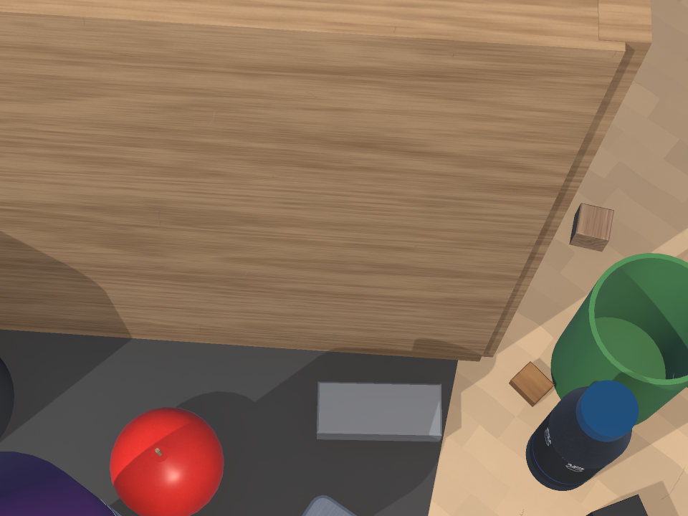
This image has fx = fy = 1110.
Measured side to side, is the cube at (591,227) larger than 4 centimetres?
no
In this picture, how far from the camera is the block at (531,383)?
70.3 centimetres
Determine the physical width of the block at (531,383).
2.1 centimetres
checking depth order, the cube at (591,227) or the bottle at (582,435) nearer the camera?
the bottle
